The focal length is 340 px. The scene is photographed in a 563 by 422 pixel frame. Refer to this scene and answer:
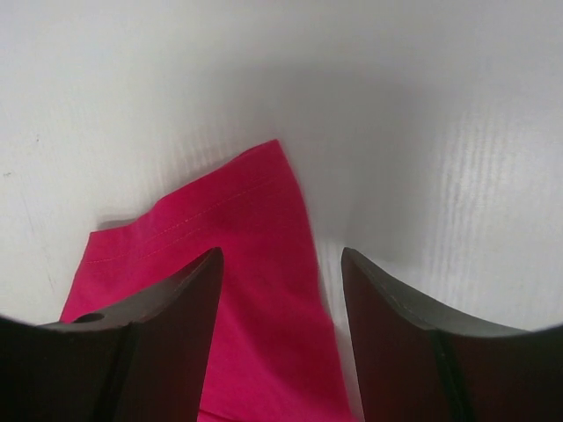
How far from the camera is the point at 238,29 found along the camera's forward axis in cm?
14.2

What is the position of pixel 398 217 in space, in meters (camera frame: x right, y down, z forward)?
(0.051, 0.001, 0.150)

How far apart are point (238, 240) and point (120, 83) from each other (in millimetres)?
96

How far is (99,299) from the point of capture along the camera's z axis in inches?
8.02

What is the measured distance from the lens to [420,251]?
0.502 feet

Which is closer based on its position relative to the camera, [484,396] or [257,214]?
[484,396]

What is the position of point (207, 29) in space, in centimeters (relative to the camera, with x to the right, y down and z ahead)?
(-3.2, -8.0, 14.5)

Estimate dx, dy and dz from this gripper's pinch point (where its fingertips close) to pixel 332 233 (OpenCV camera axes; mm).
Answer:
(25, -9, 12)

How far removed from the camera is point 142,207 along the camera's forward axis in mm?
186

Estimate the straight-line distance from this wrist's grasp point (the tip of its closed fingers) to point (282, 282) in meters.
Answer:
0.029

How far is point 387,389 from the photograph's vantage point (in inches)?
3.35

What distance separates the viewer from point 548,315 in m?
0.147

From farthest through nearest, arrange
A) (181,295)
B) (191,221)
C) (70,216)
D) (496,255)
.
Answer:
(70,216) → (191,221) → (496,255) → (181,295)

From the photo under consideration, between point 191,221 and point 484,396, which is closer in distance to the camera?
point 484,396

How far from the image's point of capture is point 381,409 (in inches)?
3.57

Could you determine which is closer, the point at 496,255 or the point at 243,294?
the point at 496,255

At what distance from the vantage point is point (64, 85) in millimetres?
174

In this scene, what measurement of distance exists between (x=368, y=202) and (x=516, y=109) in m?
0.065

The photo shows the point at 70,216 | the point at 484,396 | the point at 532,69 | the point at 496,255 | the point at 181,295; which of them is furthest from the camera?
the point at 70,216

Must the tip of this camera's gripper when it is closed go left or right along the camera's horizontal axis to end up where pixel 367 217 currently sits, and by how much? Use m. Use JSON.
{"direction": "right", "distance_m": 0.039}

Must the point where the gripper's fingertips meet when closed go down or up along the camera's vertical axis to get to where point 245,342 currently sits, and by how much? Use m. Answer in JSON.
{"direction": "down", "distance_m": 0.053}

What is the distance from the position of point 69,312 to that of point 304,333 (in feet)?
0.501

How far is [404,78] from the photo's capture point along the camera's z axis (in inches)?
5.19

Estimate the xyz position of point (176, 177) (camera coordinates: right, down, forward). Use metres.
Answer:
(-0.054, -0.020, 0.174)

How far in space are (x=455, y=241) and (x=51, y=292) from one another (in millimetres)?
251

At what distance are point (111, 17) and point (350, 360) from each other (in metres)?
0.205

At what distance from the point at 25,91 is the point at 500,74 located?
0.740ft
